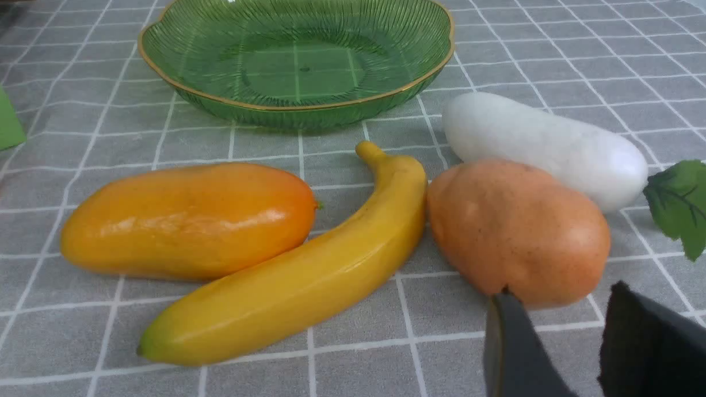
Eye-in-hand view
Q1. distance from camera to the orange-yellow fruit located at (x=188, y=219) in mm? A rough figure will do.
A1. The depth is 240 millimeters.

Q2. Compared with the surface at (x=544, y=48), is the surface at (x=499, y=270) closer to the camera?
A2. yes

Q3. Camera distance of the white vegetable located at (x=545, y=144) in mm? A rough figure will do.
A3. Roughly 288 millimeters.

Q4. I need to know: is the surface at (x=373, y=367) over 600 millimeters from the camera?
A4. no

Q5. For the log: distance between the banana located at (x=303, y=277) and the orange-yellow fruit located at (x=188, y=219) in mm? A rough figure will do.
A5. Best guess: 59 millimeters.

Q6. Which sits further from the lens, the tan vegetable located at (x=516, y=231) or the surface at (x=466, y=20)?
A6. The surface at (x=466, y=20) is more distant.

Q7. is the banana located at (x=303, y=277) closer than 100 millimeters to the camera
A7. no

Q8. I need to know which is nearer the camera, the surface at (x=663, y=221) or the surface at (x=277, y=112).
A8. The surface at (x=663, y=221), by the look of it.

